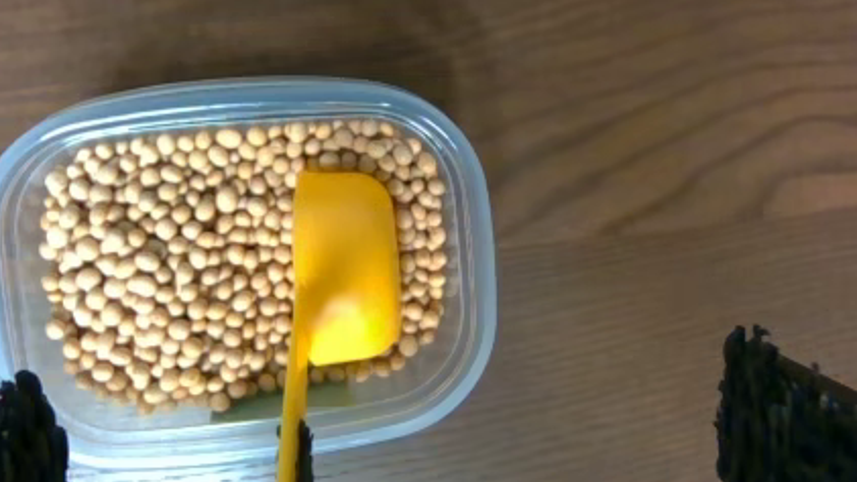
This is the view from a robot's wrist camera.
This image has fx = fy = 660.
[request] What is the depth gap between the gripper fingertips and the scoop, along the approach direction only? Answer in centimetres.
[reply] 11.4
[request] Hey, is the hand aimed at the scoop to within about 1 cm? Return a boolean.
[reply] false
